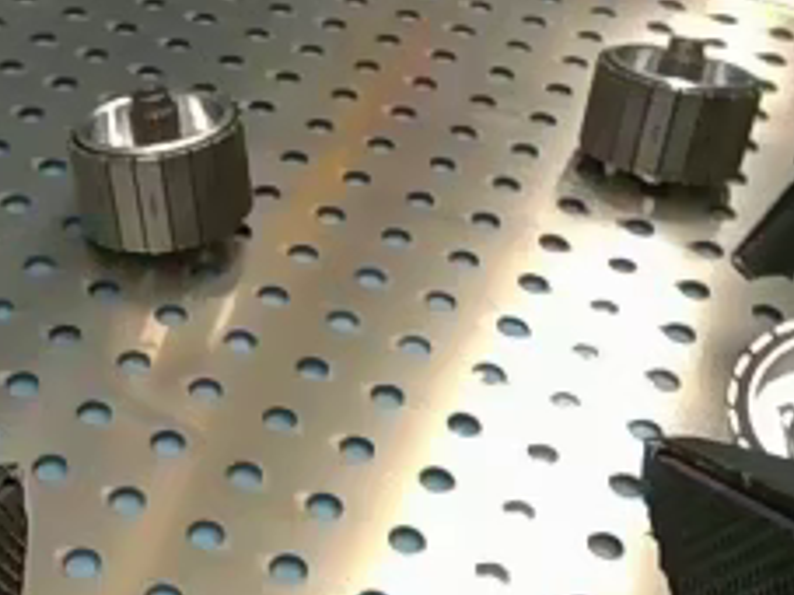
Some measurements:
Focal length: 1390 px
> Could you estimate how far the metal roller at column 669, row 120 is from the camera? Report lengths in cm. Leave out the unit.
29.0
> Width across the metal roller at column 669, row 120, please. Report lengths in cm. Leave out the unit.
3.3
